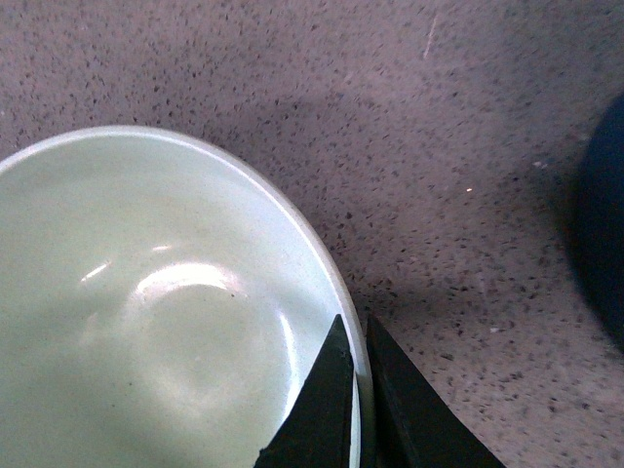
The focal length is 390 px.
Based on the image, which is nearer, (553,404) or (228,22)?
(553,404)

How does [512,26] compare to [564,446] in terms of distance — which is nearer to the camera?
[564,446]

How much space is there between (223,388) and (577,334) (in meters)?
0.13

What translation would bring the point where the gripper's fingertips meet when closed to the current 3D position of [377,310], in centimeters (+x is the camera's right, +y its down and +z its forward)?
(1.7, 0.5, 4.7)

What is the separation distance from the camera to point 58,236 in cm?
12.5

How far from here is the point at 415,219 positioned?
0.500 ft

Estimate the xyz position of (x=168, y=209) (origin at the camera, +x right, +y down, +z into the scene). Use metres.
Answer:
(-0.047, -0.010, 0.128)

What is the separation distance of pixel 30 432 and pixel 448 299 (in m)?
0.15

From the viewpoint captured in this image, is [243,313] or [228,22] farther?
[228,22]

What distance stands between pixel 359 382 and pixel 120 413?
10.3 cm

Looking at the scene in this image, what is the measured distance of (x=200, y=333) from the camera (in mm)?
141

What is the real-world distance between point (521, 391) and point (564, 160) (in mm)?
90

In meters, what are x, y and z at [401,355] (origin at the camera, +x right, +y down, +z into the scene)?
(0.019, 0.025, 0.082)

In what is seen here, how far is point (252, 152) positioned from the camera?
0.540 feet

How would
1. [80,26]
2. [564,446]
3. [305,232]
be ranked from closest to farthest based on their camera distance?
[305,232], [564,446], [80,26]

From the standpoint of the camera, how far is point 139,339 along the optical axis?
142 millimetres

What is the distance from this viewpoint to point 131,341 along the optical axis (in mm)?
142

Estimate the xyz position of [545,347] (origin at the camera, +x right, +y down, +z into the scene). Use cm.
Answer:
(8.4, 3.9, 13.9)

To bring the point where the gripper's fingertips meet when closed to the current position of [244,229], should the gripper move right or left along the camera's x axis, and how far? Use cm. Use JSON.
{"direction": "left", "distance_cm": 3.0}

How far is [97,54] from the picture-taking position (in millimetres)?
182

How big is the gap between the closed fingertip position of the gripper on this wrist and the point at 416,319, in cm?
5.5

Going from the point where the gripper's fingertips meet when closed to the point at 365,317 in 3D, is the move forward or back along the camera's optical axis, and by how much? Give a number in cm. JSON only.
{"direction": "forward", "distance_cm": 4.6}

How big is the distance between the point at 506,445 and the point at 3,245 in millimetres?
177

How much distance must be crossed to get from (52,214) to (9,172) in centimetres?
2.0

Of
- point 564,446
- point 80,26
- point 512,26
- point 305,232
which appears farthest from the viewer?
point 80,26

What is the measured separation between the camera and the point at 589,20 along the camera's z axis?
161 millimetres

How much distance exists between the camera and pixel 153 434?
13.7 centimetres
